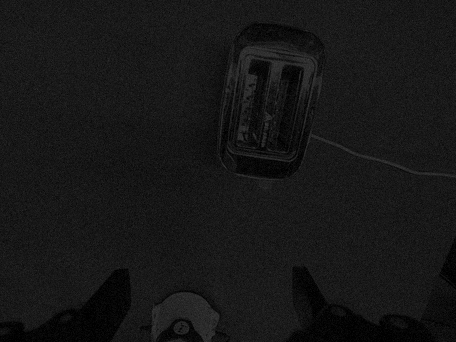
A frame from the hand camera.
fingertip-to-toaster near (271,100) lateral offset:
8cm to the right
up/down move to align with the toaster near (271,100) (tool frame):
14cm up
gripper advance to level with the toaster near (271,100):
29cm
